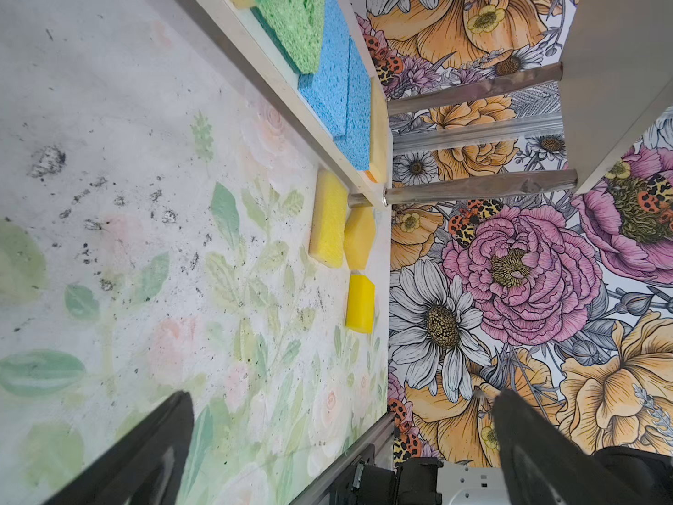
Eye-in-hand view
If the rough yellow sponge at pixel 360,300 and the blue sponge at pixel 354,143 were towed in a line straight toward the camera, would the rough yellow sponge at pixel 360,300 be in front?
Answer:
No.
Suppose a sound pulse were emitted from the camera. Which would it hit later, the golden yellow sponge at pixel 360,231 or the blue sponge at pixel 354,143?
Answer:
The golden yellow sponge.
